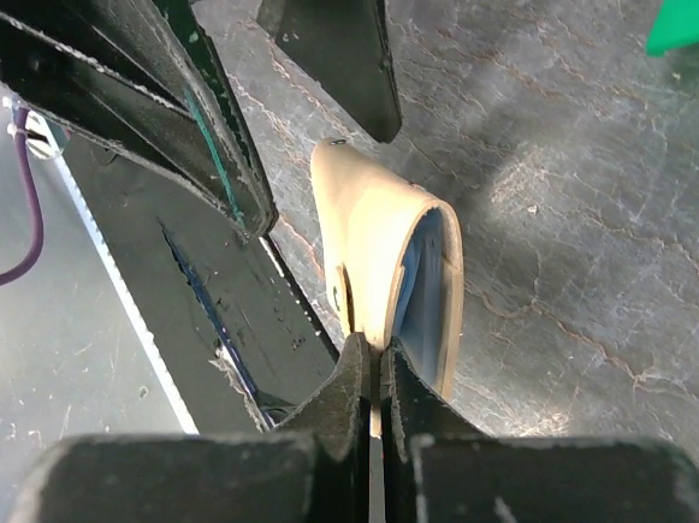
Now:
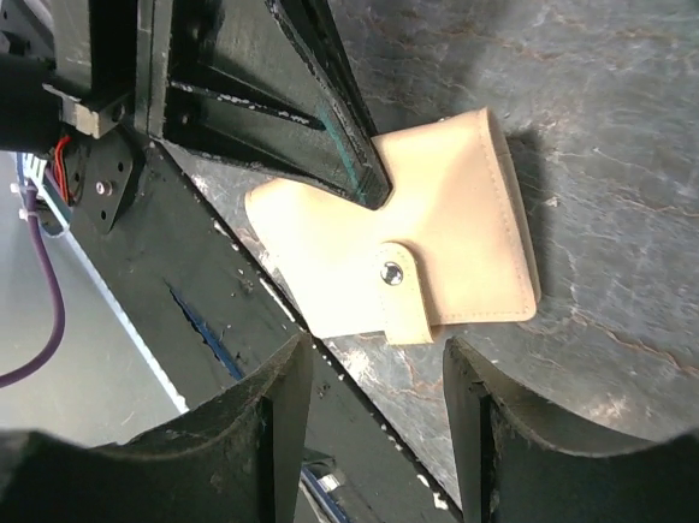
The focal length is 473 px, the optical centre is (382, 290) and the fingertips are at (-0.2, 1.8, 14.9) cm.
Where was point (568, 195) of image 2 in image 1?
[546, 206]
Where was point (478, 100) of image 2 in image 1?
[488, 116]
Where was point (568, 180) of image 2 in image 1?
[549, 195]
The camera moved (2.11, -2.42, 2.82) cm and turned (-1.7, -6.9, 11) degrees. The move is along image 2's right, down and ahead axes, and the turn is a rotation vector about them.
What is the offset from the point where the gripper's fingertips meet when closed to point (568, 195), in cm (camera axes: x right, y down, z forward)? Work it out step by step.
Same point in image 1: (546, 206)
Lens distortion: small
With the camera's turn undone = (546, 206) rotated by (1.7, 6.9, -11) degrees = (592, 150)
Shift in y = 150 - 195 = -45 px
Pixels from centre = 150 - 290 = -140 px
Depth = (focal length * move down - pixels from centre * move ahead) / shift = (473 * (-2.42) - (-140) * 2.82) / (-45) = (-1144.66 - (-394.8)) / (-45) = -749.86 / (-45) = 16.7 cm
Right of the camera = (x - centre x) * depth / focal length = (568 - 382) * 16.7 / 473 = 6.6 cm
Down from the camera = (y - centre y) * depth / focal length = (195 - 290) * 16.7 / 473 = -3.4 cm
Offset = (right, down, depth) - fingertips = (6.6, -3.4, 16.7) - (-0.2, 1.8, 14.9) = (6.8, -5.2, 1.8) cm
Would the fingertips close on that exact spot? no
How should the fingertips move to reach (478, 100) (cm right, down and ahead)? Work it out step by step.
Same point in image 1: (488, 116)
Lens distortion: small
With the camera's turn undone = (488, 116) rotated by (1.7, 6.9, -11) degrees = (512, 71)
Shift in x = 512 - 478 = 34 px
Pixels from centre = 512 - 382 = 130 px
Depth = (focal length * move right - pixels from centre * move ahead) / shift = (473 * 2.11 - 130 * 2.82) / 34 = (998.03 - 366.6) / 34 = 631.43 / 34 = 18.6 cm
Right of the camera = (x - centre x) * depth / focal length = (478 - 382) * 18.6 / 473 = 3.8 cm
Down from the camera = (y - centre y) * depth / focal length = (100 - 290) * 18.6 / 473 = -7.5 cm
Offset = (right, down, depth) - fingertips = (3.8, -7.5, 18.6) - (-0.2, 1.8, 14.9) = (4.0, -9.3, 3.7) cm
Would the fingertips close on that exact spot? no
